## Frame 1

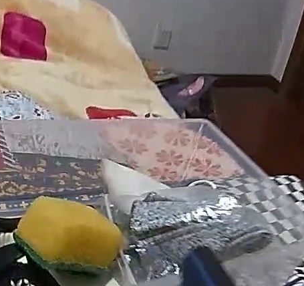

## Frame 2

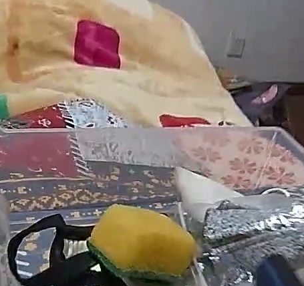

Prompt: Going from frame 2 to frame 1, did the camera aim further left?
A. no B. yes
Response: A

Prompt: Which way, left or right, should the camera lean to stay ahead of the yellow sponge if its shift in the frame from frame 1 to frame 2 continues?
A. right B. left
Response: A

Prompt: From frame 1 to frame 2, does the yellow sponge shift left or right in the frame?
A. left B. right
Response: B

